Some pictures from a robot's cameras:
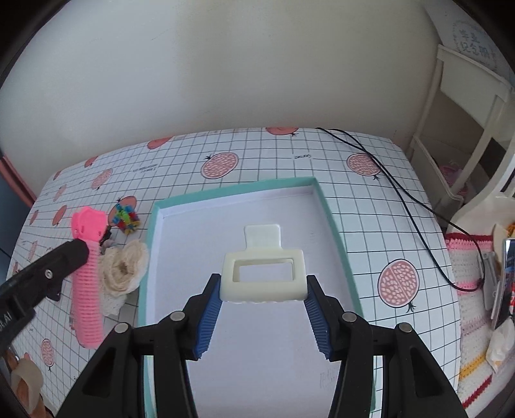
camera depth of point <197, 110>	40.5 cm
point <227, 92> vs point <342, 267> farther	Point <227, 92>
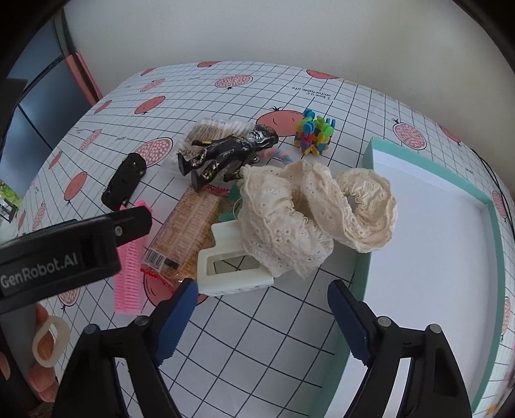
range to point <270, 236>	10.9 cm
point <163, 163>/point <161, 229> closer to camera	Point <161, 229>
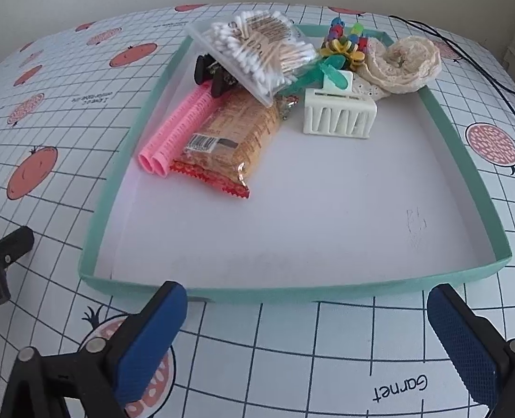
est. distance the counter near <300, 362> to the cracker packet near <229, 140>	13.0 cm
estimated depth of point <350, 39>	19.9 cm
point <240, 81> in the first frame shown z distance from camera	34.4 cm
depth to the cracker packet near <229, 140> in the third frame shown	17.3 cm
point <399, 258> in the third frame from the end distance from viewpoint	21.6 cm
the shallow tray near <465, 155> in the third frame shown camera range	15.6 cm
